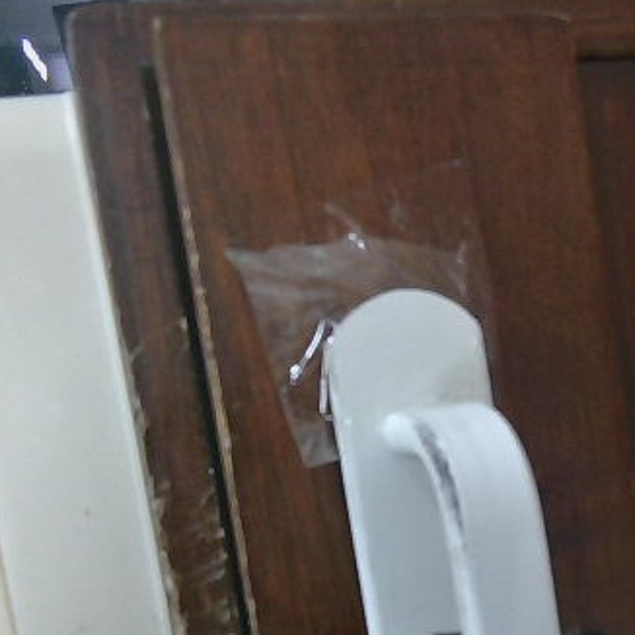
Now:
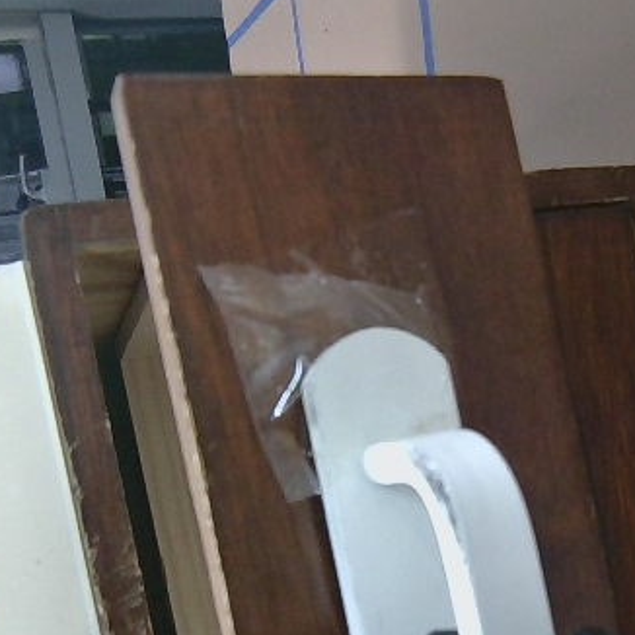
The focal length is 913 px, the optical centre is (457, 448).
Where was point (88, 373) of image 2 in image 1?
[158, 250]
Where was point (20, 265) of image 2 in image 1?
[69, 96]
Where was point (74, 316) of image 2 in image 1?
[141, 168]
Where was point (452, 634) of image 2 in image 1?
moved
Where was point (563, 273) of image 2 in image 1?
out of view
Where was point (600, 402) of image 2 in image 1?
out of view
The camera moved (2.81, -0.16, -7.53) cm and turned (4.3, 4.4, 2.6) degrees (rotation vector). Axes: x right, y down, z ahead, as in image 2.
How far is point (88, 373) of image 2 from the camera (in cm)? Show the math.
Match in image 1: (158, 250)
Lens distortion: small
Without the rotation = (158, 250) rotated by (-4.3, -4.4, -2.6) degrees = (75, 332)
Disparity in y = 332 - 373 = -41 px
Pixels from centre = 332 - 448 = -116 px
Depth = (focal length * move down - pixels from centre * move ahead) / disparity = (913 * (-0.16) - (-116) * (-7.53)) / (-41) = (-146.08 - 873.48) / (-41) = -1019.56 / (-41) = 24.9 cm
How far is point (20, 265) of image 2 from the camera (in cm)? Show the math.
Match in image 1: (69, 96)
Lens distortion: small
Without the rotation = (69, 96) rotated by (-4.3, -4.4, -2.6) degrees = (-20, 181)
Disparity in y = 181 - 265 = -84 px
Pixels from centre = 181 - 448 = -267 px
Depth = (focal length * move down - pixels from centre * move ahead) / disparity = (913 * (-0.16) - (-267) * (-7.53)) / (-84) = (-146.08 - 2010.51) / (-84) = -2156.59 / (-84) = 25.7 cm
